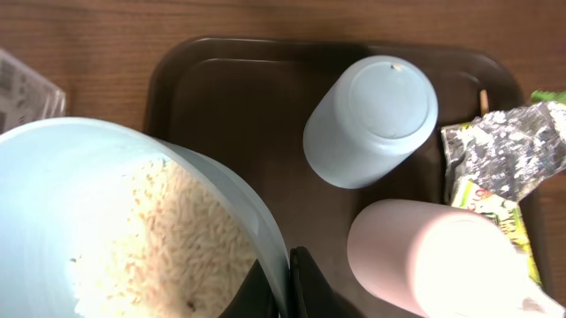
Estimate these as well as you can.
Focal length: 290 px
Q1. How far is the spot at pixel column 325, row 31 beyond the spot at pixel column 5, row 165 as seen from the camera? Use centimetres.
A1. 16.2 centimetres

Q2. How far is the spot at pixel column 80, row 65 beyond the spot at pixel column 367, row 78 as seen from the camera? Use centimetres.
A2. 8.8 centimetres

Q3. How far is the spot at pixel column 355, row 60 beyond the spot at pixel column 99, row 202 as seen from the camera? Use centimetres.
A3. 13.1 centimetres

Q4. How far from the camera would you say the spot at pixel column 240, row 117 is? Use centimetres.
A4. 23.8 centimetres

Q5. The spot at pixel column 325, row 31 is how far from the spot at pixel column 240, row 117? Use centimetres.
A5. 11.0 centimetres

